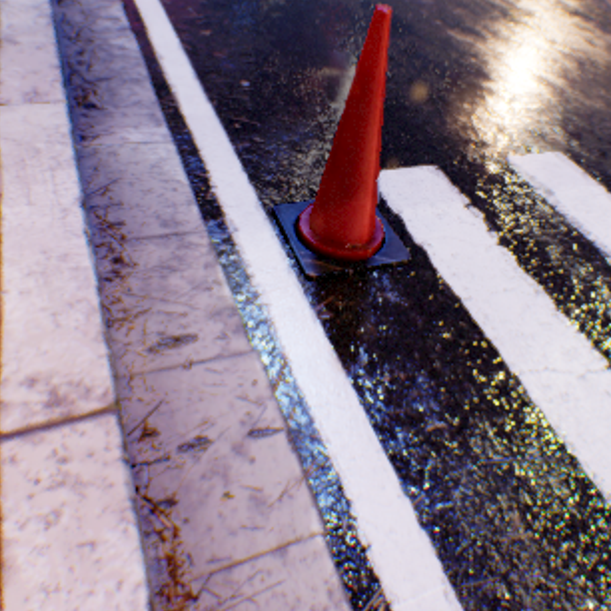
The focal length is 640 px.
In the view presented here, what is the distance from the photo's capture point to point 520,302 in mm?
2161

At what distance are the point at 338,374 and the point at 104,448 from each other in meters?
0.69

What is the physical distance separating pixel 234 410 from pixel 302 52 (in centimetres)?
237

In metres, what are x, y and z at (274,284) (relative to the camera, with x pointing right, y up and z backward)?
(-0.09, 0.08, -2.09)

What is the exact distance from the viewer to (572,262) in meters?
2.35

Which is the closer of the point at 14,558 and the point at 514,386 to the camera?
the point at 14,558

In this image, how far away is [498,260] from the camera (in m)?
2.31

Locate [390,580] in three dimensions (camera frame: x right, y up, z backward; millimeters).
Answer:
(192, -576, -1499)

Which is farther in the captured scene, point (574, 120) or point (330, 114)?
point (574, 120)

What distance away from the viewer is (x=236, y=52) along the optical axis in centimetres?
330

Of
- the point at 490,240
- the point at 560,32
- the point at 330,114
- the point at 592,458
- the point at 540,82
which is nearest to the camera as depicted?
the point at 592,458

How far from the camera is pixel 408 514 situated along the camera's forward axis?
5.27 feet

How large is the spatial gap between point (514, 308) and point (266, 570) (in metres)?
1.16

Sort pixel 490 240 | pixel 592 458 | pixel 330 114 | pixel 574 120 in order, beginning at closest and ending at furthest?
pixel 592 458, pixel 490 240, pixel 330 114, pixel 574 120

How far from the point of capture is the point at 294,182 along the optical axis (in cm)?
251

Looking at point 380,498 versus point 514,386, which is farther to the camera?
point 514,386

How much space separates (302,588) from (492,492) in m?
0.53

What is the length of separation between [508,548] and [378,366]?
57 centimetres

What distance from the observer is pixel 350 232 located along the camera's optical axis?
2.15 meters

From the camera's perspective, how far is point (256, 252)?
219 centimetres

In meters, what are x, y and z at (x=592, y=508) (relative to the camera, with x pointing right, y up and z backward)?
(0.72, -0.49, -1.66)

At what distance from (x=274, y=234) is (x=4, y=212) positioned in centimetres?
84

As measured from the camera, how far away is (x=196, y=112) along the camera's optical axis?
9.19 ft
